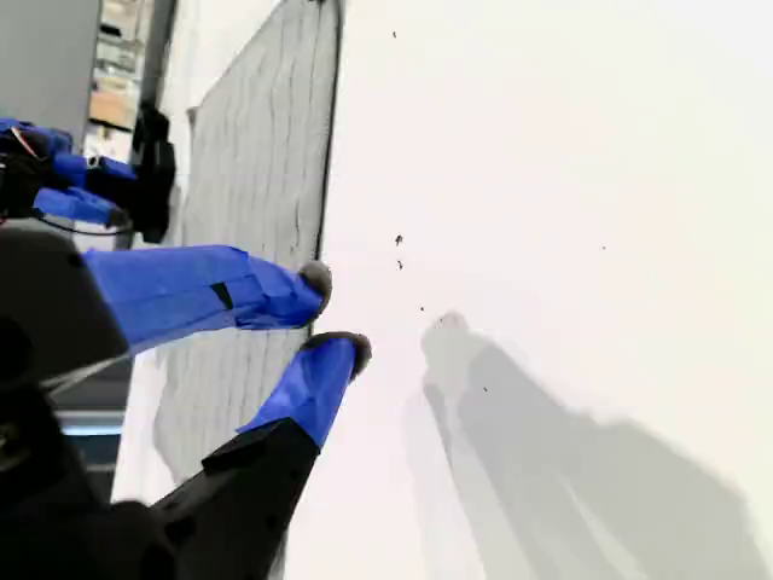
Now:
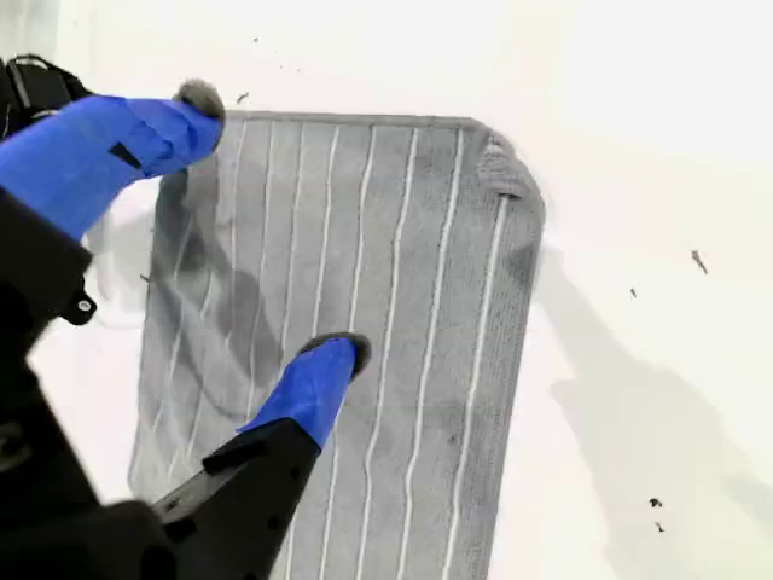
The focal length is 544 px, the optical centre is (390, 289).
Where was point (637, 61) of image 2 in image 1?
out of view
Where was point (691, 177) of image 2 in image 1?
out of view
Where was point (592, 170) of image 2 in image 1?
out of view
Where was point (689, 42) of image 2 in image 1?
out of view
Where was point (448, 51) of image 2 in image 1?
out of view
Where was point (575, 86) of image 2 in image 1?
out of view
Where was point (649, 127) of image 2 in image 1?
out of view
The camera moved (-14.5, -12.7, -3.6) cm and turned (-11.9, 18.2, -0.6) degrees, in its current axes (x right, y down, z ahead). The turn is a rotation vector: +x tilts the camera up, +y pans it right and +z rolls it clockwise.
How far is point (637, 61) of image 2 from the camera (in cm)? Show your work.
In image 1: out of view, so can't triangulate
Depth by eye ≈ 18.0 cm
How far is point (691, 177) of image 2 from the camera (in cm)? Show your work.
In image 1: out of view, so can't triangulate
Depth by eye ≈ 17.2 cm
